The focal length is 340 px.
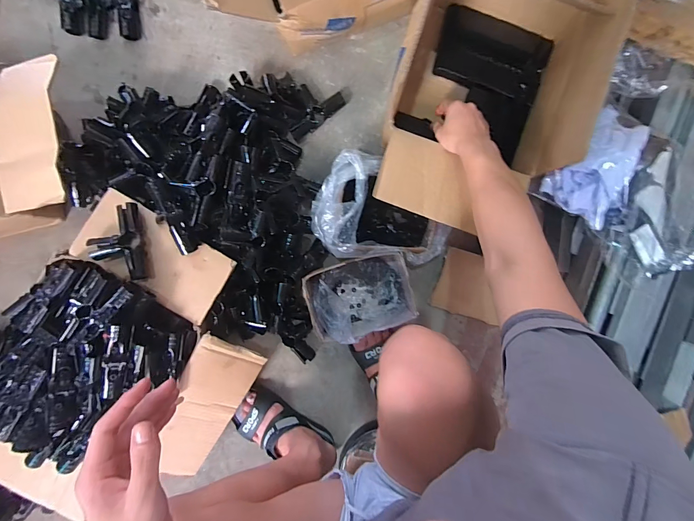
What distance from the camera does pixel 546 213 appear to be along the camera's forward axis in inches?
29.06

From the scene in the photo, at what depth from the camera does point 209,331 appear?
62.5 cm

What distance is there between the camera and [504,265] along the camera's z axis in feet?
1.34

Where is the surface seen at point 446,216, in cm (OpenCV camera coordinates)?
(17.5, -7.7, 59.2)

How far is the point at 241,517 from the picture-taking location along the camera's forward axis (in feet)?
1.45

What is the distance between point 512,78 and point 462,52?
0.12 meters

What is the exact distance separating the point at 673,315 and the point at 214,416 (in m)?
0.98

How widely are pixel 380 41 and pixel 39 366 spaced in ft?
2.88

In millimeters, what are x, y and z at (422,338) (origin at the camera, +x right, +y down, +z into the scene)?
(90, 92, 397)

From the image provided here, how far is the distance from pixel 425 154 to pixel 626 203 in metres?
0.39

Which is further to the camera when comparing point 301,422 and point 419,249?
point 301,422

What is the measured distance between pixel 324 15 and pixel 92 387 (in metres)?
0.74

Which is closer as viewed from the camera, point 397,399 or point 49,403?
point 397,399

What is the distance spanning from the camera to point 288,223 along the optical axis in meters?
0.64

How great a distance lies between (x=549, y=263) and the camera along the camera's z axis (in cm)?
38.2

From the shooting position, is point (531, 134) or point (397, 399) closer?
point (397, 399)

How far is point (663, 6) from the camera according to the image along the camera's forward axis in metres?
0.55

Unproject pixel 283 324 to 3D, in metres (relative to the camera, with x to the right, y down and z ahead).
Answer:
(-0.133, 0.134, 0.702)

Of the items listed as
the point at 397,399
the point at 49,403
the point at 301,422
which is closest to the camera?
the point at 397,399

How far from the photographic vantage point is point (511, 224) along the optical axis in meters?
0.42

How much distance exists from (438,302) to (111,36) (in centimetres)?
88.8

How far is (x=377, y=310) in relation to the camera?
718mm

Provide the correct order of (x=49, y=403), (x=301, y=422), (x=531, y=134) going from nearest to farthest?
(x=49, y=403) < (x=531, y=134) < (x=301, y=422)
